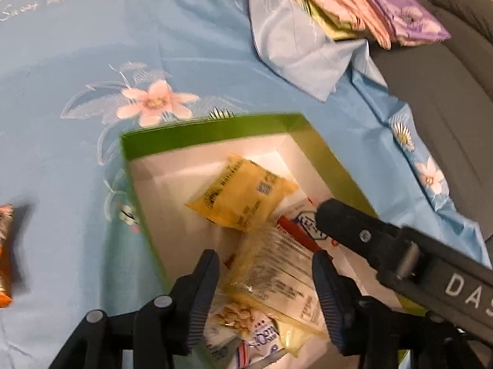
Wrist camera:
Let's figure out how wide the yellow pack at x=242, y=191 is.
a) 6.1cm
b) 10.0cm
a
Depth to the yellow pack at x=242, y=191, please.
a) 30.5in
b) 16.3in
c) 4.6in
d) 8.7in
d
